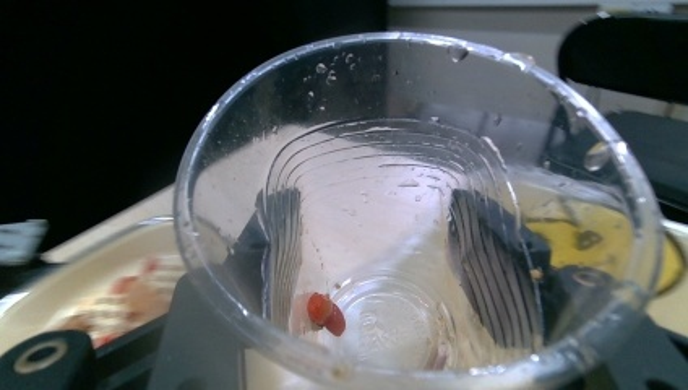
Question: I want to know how far the surface at 463,18 is from the camera.
Answer: The depth is 5 ft.

Question: Which is farther away in this picture, the surface at 546,38 or the surface at 20,329?
Answer: The surface at 546,38, it's more distant.

Question: Pick the farther one: the surface at 520,21 or the surface at 122,288.
Answer: It's the surface at 520,21.

